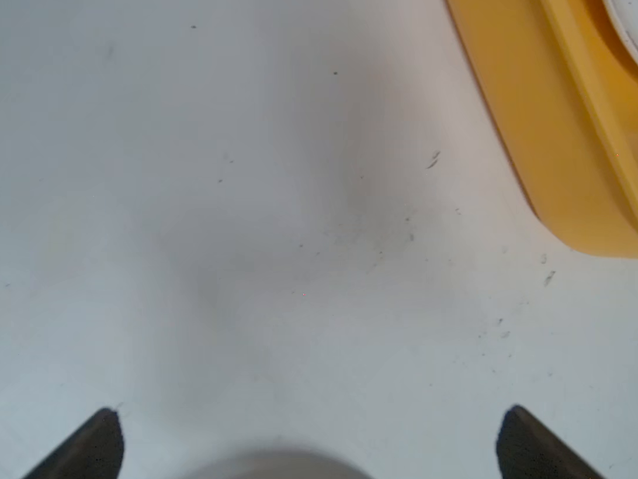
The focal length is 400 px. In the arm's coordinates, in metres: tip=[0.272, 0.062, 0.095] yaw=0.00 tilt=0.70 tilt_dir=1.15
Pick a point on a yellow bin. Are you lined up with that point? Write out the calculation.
Yellow bin: at (588, 120)
Spot straight below the gripper: (240, 357)
Offset right in the picture ≈ 0.136 m
Offset up in the picture ≈ 0.093 m
Picture right, in the arm's axes = (cos(yaw), sin(yaw)) = (cos(0.00), sin(0.00)) = (1.000, 0.000)
Picture up, in the arm's axes = (-sin(yaw), cos(yaw)) = (0.000, 1.000)
Move = offset right × picture right + offset up × picture up = 0.136 × (1.000, 0.000) + 0.093 × (0.000, 1.000) = (0.136, 0.093) m
New position = tip + move = (0.272, 0.062) + (0.136, 0.093) = (0.408, 0.155) m
Distance to move = √(0.136² + 0.093²) = 0.165 m
Lined up (within 0.02 m)? 0.165 ≥ 0.02, so no
